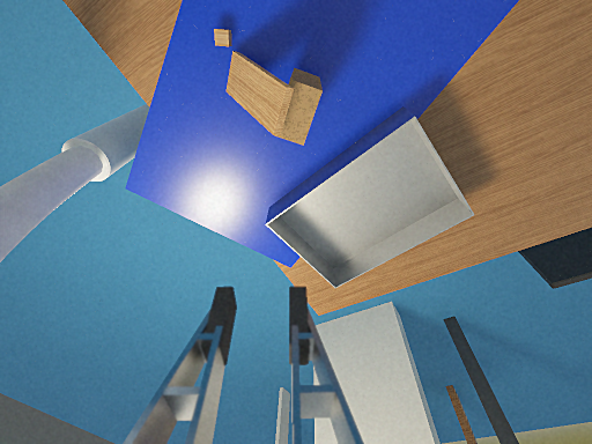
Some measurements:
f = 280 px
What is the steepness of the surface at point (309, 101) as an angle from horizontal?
0 deg.
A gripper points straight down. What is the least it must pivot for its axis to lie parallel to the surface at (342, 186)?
90 deg.
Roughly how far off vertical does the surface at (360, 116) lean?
90 deg.
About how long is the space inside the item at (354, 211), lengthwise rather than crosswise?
12.6 inches.
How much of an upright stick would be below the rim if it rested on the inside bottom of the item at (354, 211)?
2.5 inches.
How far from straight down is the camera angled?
35 deg.
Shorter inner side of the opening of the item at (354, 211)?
9.1 inches.
